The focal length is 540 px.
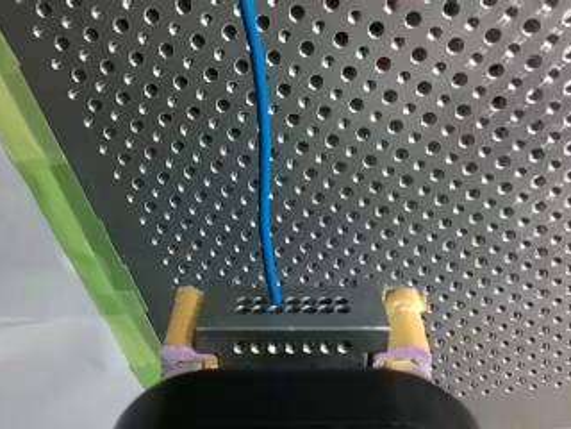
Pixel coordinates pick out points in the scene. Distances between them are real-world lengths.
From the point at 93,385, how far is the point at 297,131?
1.146ft

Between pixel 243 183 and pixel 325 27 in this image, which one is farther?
pixel 243 183

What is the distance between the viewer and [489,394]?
18.51 inches

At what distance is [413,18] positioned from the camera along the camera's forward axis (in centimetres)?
29.8

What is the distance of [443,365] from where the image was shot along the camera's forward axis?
455 mm

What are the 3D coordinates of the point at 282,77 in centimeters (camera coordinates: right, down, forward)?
(-0.2, -8.1, 32.2)

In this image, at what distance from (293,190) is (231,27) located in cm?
11.2

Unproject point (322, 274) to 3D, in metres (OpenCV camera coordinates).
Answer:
(0.028, 0.046, 0.409)

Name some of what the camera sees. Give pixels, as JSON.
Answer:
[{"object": "metal connector", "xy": [291, 322]}, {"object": "blue cable", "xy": [264, 161]}]

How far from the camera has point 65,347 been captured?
0.500 m

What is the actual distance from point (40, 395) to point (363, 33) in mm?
485

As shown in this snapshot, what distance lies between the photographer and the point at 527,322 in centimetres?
41.9

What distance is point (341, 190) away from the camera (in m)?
0.367

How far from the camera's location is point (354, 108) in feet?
1.090

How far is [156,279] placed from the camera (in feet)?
1.414

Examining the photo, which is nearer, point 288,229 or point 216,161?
point 216,161

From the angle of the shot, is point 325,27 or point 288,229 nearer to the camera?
point 325,27

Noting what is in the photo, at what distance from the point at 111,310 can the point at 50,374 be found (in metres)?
0.133
